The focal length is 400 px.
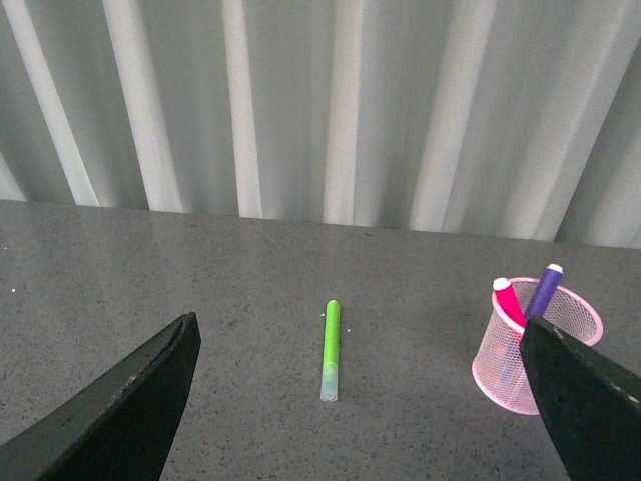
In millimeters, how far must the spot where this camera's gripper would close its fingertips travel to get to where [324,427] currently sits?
291

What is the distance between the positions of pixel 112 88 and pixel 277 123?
264 millimetres

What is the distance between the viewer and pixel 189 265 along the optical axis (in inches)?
22.03

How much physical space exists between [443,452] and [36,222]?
26.81 inches

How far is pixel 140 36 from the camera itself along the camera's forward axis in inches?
20.88

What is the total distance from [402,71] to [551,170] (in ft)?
0.885

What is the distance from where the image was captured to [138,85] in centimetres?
56.5

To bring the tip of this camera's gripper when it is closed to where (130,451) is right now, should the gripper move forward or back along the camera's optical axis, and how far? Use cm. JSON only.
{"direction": "back", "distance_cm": 3.0}

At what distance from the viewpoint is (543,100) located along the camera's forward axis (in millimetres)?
571

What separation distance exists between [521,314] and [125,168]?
64.9 cm

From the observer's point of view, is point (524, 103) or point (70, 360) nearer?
point (70, 360)

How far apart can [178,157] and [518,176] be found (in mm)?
548

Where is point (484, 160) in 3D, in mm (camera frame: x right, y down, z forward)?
(256, -134, 623)

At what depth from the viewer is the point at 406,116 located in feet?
1.983

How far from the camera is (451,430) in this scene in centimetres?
35.9

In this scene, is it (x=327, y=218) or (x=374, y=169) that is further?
(x=327, y=218)

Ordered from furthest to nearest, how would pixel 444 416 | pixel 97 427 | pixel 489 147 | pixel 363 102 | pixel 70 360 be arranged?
pixel 489 147 > pixel 363 102 > pixel 70 360 > pixel 444 416 > pixel 97 427

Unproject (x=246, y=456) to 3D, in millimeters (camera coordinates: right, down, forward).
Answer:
(-61, 175, 331)

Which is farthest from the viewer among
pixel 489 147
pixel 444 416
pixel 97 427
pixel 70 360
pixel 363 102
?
pixel 489 147

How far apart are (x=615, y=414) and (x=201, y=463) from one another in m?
0.329

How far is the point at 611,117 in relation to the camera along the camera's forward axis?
0.584 m

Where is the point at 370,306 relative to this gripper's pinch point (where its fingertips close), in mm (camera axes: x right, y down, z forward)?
(53, 53, 400)

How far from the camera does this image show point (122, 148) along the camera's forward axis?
672 millimetres

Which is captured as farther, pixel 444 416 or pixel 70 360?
pixel 70 360

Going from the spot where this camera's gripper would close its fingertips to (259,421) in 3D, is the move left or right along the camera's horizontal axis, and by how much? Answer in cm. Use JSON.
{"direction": "left", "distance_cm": 6.4}

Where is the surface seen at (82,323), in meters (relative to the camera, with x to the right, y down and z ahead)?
(-0.275, 0.089, 0.458)

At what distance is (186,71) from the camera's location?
590mm
